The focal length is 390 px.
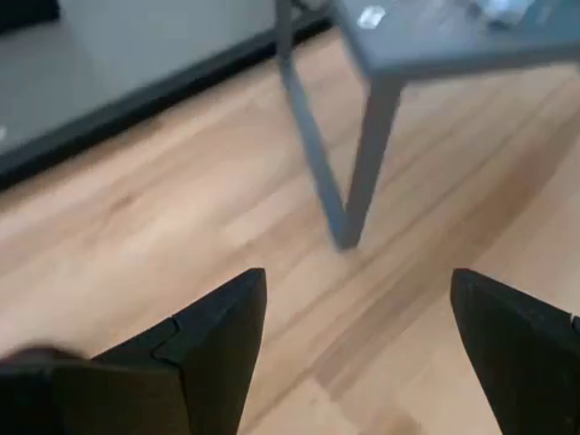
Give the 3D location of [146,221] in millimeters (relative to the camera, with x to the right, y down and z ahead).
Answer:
(-103, 3, 294)

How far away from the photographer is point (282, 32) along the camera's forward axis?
379 millimetres

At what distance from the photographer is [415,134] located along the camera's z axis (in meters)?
0.337

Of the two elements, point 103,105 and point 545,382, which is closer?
point 545,382

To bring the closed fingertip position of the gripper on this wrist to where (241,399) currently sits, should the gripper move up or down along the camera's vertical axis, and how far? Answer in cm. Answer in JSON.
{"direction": "down", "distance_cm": 2.0}

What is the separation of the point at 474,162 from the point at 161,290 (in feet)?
0.861

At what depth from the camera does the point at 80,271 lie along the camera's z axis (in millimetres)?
273

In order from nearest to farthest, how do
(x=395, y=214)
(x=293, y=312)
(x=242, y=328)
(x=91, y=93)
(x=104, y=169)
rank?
(x=242, y=328)
(x=293, y=312)
(x=395, y=214)
(x=104, y=169)
(x=91, y=93)

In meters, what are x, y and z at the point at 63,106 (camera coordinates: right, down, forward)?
(-0.899, -0.442, 1.643)

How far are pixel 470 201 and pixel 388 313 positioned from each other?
11.8cm

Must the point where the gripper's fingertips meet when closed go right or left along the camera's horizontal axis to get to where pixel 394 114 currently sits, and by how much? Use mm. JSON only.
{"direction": "right", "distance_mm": 25}

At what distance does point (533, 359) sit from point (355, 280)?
0.195 metres

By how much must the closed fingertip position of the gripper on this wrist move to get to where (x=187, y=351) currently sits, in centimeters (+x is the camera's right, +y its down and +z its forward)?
(-3.6, 0.1, -4.4)

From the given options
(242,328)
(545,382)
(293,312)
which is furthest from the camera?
(293,312)

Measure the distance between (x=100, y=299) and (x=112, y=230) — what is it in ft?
0.172

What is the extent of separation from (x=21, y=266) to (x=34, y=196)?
0.060m

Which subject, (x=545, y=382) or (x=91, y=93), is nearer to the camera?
(x=545, y=382)

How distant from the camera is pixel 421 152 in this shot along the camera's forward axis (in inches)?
12.78

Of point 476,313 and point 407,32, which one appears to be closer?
point 476,313

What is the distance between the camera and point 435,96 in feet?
1.198

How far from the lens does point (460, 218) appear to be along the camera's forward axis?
0.287m

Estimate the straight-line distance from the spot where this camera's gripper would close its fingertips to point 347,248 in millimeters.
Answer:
169

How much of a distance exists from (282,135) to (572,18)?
222 mm

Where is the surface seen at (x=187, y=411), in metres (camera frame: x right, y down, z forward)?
(-0.016, 0.030, 0.062)

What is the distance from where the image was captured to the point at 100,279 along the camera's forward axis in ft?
0.884

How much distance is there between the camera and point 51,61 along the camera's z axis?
1812mm

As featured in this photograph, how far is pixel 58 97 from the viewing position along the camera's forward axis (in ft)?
5.499
